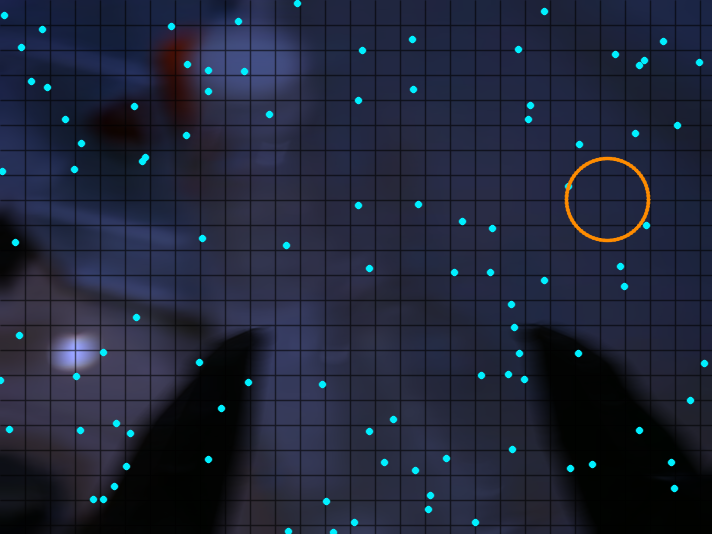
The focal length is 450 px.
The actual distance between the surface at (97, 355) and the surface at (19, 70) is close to 50cm.
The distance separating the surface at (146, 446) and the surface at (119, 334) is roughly 89cm.
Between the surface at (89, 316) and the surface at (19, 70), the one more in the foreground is the surface at (19, 70).
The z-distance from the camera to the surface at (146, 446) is 7cm.
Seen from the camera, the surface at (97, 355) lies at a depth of 84cm.
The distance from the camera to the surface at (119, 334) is 85cm.
